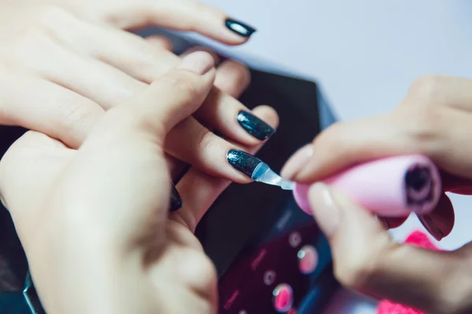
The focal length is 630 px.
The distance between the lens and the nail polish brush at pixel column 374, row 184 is 203 mm.
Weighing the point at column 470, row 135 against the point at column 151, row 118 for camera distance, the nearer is the point at column 470, row 135.
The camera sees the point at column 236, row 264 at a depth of 299 mm.
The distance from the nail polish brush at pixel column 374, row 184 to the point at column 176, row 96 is 99 mm.
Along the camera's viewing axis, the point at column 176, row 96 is 265 mm out.
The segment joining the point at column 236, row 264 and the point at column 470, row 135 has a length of 136 mm.
